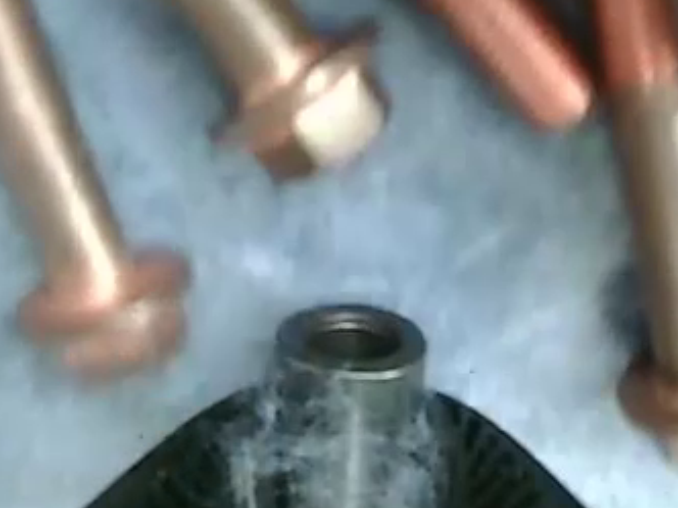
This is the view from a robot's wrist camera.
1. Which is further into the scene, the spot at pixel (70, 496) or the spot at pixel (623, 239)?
The spot at pixel (70, 496).
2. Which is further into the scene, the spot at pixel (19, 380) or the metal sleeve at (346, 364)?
The spot at pixel (19, 380).
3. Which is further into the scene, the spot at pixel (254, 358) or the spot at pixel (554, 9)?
The spot at pixel (254, 358).
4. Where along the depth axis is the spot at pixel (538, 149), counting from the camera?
0.101 m.
